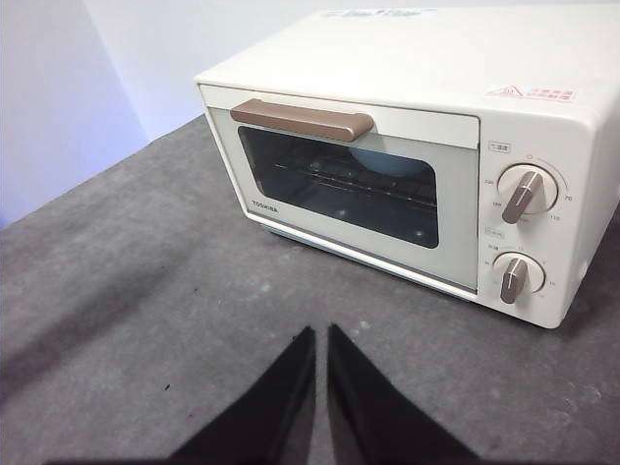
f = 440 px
depth reading for point 422,76:
323 mm
depth reading for point 462,394:
344 mm
depth reading for point 236,19:
884 mm
depth reading for point 459,399:
341 mm
depth reading for point 269,52:
450 mm
depth reading for point 549,49:
315 mm
point 608,421 distance to camera:
306 mm
point 459,399 to point 608,421 dist:
100 mm
